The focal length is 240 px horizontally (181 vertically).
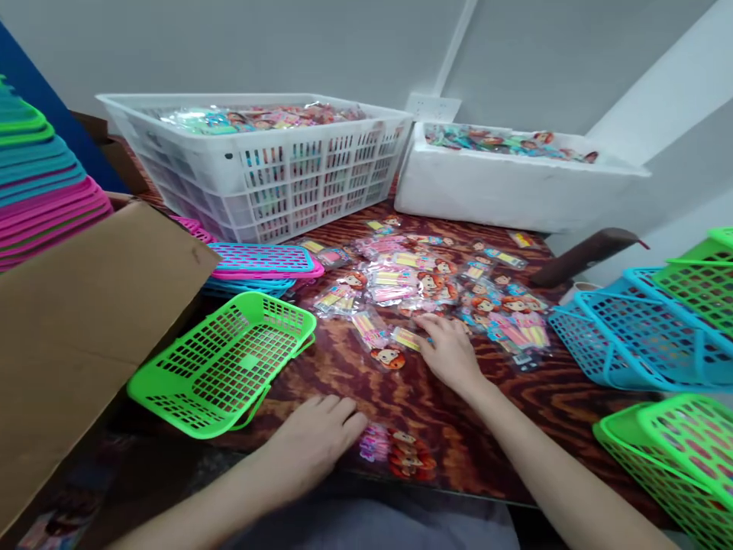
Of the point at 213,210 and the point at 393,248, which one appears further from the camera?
the point at 393,248

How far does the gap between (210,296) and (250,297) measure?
14.8 cm

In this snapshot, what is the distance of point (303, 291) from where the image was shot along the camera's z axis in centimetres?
48.1

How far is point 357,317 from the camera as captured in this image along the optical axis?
45.7 centimetres

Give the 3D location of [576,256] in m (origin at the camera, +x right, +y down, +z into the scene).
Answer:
(0.417, -0.050, 0.530)

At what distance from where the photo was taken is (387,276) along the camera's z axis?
20.68 inches

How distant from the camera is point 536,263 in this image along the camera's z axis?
70.1cm

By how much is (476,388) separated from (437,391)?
104 millimetres

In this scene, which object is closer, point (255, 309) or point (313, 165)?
point (255, 309)

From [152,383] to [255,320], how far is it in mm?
171

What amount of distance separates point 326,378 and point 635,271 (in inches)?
20.19

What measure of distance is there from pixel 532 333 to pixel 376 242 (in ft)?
1.328

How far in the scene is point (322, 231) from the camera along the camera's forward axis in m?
0.662

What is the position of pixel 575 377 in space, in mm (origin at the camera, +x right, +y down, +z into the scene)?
(364, 239, 465)

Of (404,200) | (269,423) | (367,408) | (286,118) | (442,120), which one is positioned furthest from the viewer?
(442,120)

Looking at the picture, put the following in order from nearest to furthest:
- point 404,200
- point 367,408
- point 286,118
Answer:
point 367,408 < point 286,118 < point 404,200

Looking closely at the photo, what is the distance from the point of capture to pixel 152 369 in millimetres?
260

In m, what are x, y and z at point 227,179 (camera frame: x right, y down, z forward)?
(-0.231, -0.210, 0.368)

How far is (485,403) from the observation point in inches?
11.66

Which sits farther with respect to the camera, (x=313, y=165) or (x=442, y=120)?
(x=442, y=120)

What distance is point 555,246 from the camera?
962 millimetres

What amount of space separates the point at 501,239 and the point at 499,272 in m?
0.197

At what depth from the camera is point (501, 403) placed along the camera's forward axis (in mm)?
297
